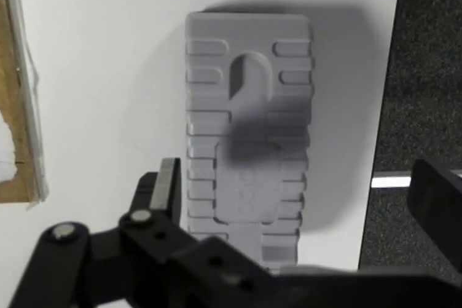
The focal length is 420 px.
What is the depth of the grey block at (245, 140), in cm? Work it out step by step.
True span ~ 5.1 cm
Endpoints: (187, 140), (308, 140)
Span in the image = 308 - 187 = 121 px
Distance = focal length * true span / span in the image = 420 * 5.1 / 121 = 17.7 cm
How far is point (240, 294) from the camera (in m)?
0.081
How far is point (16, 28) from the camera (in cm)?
21.3
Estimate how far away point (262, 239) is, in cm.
19.5
